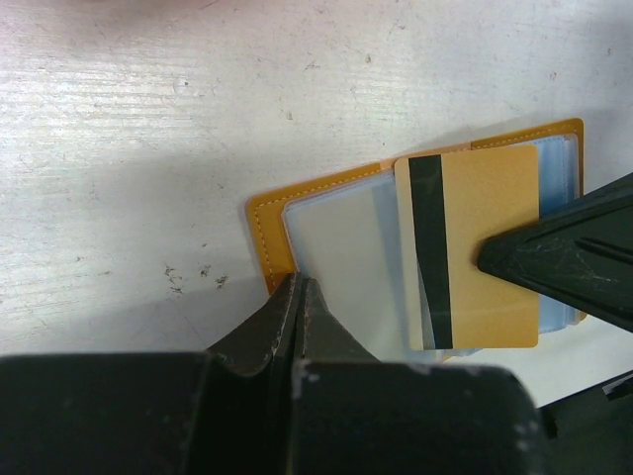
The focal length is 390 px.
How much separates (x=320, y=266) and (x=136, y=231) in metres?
0.068

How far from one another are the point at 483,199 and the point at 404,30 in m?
0.074

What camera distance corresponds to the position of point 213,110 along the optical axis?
0.432 feet

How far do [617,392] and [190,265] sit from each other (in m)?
0.315

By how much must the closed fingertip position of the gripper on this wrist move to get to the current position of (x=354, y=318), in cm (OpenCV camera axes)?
(2.2, 1.5, 1.5)

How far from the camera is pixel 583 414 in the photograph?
26.4cm

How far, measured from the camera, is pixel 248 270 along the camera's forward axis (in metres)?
0.148

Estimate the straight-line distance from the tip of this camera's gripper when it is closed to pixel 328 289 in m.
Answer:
0.014

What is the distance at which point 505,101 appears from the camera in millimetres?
182

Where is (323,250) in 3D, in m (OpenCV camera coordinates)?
(0.004, 0.004, 0.155)

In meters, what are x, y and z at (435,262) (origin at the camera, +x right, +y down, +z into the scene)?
(0.051, 0.009, 0.163)

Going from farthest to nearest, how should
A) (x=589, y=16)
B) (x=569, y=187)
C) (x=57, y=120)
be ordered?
(x=589, y=16) > (x=569, y=187) > (x=57, y=120)

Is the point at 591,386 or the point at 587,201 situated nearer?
the point at 587,201

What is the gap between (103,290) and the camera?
129 millimetres

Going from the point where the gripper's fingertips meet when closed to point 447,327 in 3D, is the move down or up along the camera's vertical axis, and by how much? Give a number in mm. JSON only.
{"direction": "down", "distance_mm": 20}

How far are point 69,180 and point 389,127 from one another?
118mm

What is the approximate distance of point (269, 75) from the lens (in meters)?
0.137

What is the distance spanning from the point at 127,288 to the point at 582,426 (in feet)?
0.998

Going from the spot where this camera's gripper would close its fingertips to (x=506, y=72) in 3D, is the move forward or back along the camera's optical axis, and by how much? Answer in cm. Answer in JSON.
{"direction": "forward", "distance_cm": 3.0}

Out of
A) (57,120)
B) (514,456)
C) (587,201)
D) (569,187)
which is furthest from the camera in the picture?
(569,187)

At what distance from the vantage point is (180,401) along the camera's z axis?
0.032 metres

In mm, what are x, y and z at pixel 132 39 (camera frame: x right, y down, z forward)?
(-56, -62, 118)

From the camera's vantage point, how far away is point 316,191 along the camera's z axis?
0.151 m

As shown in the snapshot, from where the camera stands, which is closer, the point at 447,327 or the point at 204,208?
the point at 204,208

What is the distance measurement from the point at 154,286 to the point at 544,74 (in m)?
0.202

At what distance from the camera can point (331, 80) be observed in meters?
0.146
